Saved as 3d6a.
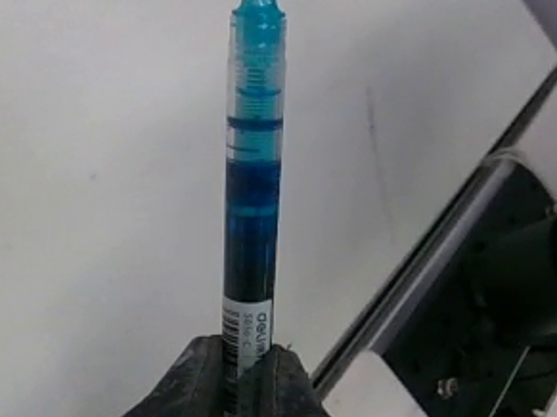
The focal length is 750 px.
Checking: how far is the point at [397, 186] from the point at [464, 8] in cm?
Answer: 17.9
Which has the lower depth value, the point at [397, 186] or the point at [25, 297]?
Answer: point at [25, 297]
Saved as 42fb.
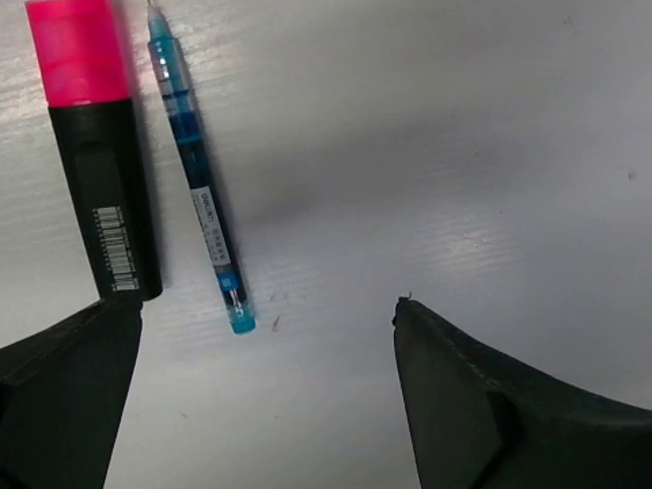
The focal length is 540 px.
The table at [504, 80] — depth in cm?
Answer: 19.1
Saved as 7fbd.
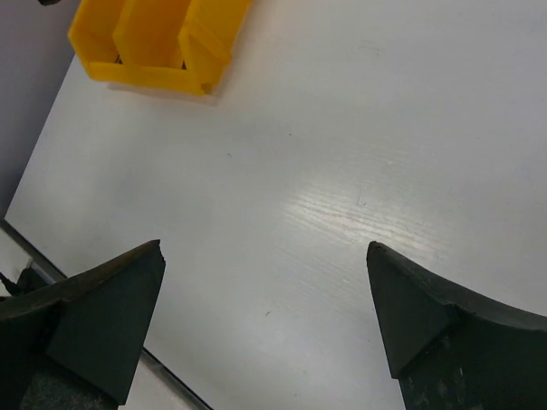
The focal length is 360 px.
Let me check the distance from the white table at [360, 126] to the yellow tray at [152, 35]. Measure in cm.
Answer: 31.5
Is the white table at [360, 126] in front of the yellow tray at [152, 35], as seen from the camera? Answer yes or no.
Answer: yes
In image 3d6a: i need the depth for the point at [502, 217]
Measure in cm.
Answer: 47.0
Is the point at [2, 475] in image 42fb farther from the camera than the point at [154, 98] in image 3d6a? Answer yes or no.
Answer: no
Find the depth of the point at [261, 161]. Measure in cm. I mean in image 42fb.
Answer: 19.2
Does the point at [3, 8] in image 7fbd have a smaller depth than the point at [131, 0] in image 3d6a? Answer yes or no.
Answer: no
